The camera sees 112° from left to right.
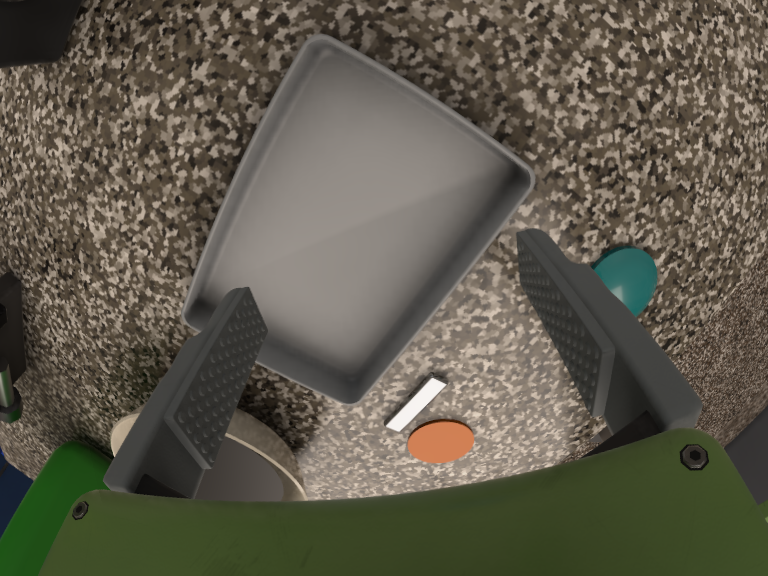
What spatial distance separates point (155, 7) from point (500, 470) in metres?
0.480

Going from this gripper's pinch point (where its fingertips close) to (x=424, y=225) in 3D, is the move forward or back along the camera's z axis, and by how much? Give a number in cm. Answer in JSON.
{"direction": "forward", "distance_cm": 9.0}

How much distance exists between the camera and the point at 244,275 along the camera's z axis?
0.255 meters

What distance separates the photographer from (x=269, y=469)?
0.293 metres

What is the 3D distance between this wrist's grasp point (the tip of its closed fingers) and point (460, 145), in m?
0.113

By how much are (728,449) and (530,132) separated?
2737 mm

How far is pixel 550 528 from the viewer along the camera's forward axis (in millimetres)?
35

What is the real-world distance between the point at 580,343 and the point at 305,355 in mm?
228

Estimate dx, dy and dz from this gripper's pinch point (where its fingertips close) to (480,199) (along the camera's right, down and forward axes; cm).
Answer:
(5.8, -5.2, 8.1)

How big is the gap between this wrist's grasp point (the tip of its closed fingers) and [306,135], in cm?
11.6

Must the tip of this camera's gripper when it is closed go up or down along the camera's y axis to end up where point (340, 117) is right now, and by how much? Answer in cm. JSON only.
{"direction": "up", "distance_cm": 9.4}

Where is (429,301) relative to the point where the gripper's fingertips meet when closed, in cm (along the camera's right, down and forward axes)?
(2.9, 1.0, 9.9)

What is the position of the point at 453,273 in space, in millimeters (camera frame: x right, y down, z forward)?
(41, -9, 233)

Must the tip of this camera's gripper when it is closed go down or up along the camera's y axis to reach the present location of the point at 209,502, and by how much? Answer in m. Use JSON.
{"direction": "down", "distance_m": 0.034}

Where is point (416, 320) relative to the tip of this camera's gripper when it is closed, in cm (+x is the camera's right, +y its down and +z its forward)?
(2.1, 2.2, 10.3)

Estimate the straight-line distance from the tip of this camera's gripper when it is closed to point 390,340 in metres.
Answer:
0.132

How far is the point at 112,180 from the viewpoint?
0.224 m

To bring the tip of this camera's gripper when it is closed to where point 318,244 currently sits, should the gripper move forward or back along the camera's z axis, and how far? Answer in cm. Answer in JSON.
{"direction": "forward", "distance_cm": 9.7}

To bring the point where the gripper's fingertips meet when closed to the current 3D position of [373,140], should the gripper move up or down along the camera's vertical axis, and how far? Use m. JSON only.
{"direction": "up", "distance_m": 0.082}

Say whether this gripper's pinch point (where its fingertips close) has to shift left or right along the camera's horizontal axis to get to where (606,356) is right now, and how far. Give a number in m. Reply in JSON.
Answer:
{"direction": "right", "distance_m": 0.048}
